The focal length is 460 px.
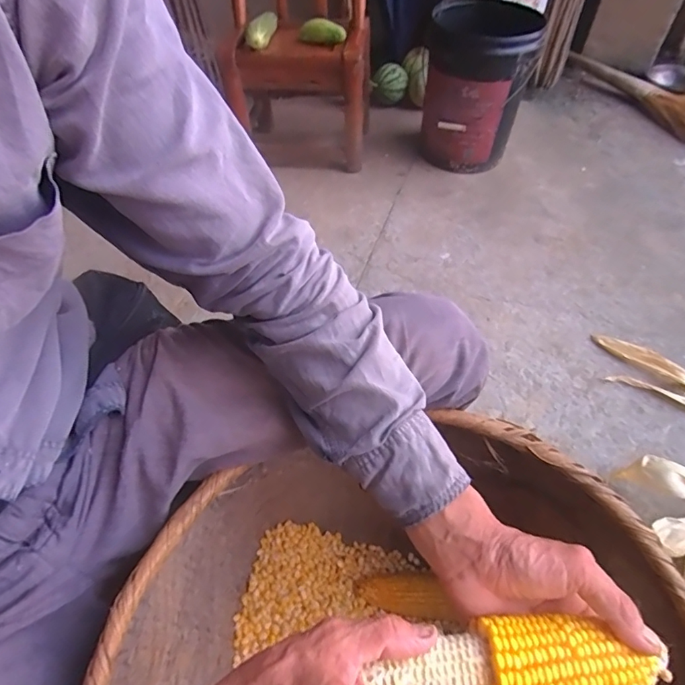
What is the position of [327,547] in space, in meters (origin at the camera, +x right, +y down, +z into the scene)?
(-0.022, 0.320, 0.716)

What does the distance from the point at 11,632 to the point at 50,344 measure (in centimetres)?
21.6

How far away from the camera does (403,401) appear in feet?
1.111

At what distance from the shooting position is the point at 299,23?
1281mm

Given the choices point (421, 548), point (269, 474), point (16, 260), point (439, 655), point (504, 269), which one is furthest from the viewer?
point (504, 269)

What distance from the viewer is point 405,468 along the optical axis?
1.058ft

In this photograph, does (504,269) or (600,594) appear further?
(504,269)

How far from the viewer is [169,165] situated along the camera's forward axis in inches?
10.24

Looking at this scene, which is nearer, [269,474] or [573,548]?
[573,548]

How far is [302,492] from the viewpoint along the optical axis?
26.25 inches

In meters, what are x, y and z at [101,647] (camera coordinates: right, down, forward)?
(-0.173, 0.219, 0.335)

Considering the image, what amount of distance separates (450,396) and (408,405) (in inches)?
3.64

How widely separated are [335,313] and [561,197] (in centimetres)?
121.6

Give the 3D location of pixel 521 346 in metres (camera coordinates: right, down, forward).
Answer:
(0.389, 0.009, 0.978)

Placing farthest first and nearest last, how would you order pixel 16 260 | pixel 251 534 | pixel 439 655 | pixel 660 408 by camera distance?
1. pixel 660 408
2. pixel 251 534
3. pixel 439 655
4. pixel 16 260

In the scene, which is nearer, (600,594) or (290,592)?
(600,594)

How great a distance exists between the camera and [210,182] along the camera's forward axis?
28.3 cm

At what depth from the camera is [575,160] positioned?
56.82 inches

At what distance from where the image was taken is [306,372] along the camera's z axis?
1.126 ft

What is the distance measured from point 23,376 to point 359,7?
1305mm

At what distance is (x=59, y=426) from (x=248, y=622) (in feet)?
1.442

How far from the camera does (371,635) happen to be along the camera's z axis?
27.7cm

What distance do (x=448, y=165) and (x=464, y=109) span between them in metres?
0.172
